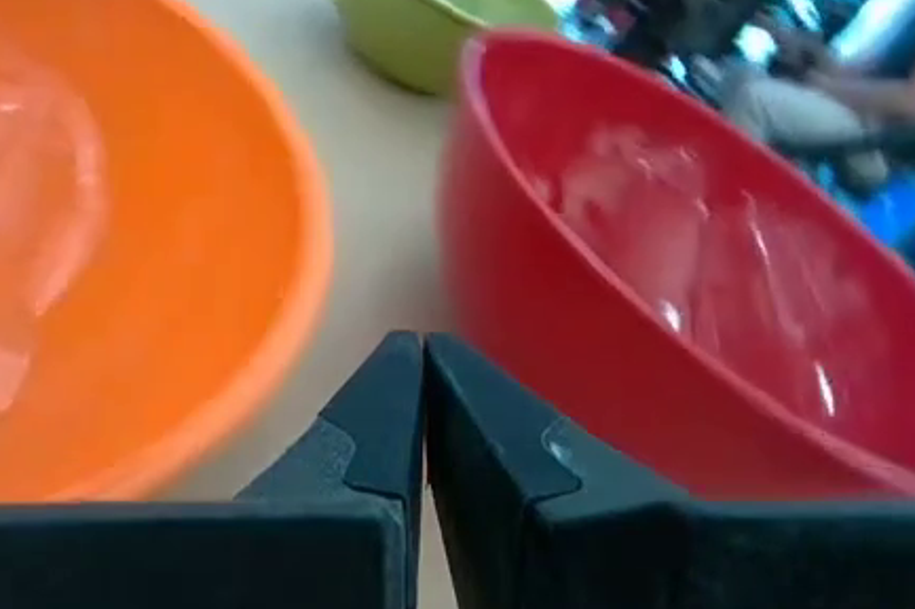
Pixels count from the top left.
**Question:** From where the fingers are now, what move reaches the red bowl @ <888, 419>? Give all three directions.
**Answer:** right: 21.9 centimeters, then down: 11.5 centimeters, then forward: 15.4 centimeters

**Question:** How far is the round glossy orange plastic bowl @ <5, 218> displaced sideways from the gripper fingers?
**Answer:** left: 13.1 centimeters

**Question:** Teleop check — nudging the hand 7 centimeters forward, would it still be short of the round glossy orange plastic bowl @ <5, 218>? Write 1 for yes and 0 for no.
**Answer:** 1

